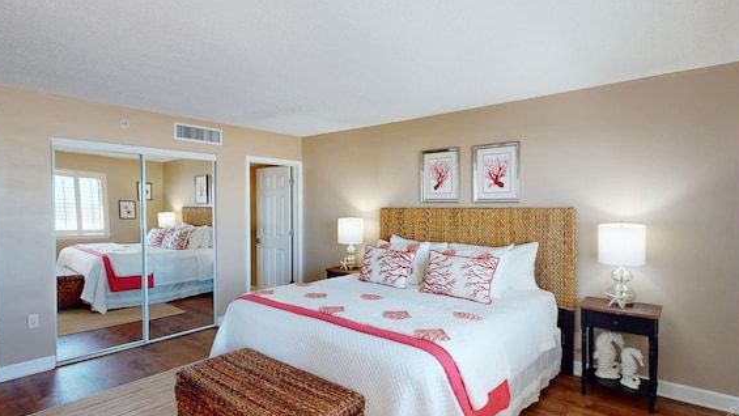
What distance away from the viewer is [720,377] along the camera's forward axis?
8.66 ft

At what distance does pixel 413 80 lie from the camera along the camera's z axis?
3.03 m

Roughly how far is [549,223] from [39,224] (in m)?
4.34

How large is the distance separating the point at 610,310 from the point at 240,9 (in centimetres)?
300

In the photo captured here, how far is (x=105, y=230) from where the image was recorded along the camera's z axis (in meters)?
3.92

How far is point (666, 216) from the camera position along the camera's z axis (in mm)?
2844

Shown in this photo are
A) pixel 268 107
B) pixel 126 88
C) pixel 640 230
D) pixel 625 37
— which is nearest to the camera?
pixel 625 37

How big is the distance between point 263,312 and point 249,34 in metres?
1.76

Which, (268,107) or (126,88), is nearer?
(126,88)

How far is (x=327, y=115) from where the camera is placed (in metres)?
4.22

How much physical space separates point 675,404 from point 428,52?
2.99 m

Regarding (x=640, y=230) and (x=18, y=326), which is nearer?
(x=640, y=230)

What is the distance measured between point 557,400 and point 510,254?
1141 mm

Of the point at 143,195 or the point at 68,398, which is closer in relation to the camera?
the point at 68,398

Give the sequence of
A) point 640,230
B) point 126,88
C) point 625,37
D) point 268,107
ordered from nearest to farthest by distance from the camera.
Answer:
1. point 625,37
2. point 640,230
3. point 126,88
4. point 268,107

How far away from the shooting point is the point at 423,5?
191 cm

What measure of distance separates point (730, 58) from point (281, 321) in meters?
3.41

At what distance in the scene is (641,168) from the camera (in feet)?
9.65

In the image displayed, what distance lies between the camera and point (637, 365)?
9.40ft

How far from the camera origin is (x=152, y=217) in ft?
13.5

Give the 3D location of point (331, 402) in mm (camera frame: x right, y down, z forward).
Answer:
(-180, 934, 1884)

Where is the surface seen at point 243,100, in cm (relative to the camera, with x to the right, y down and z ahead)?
(-113, -97, 360)

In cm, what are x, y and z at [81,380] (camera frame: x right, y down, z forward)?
(-234, 140, 325)
